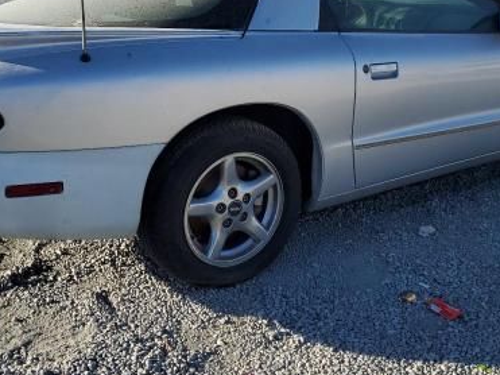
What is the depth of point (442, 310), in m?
2.709
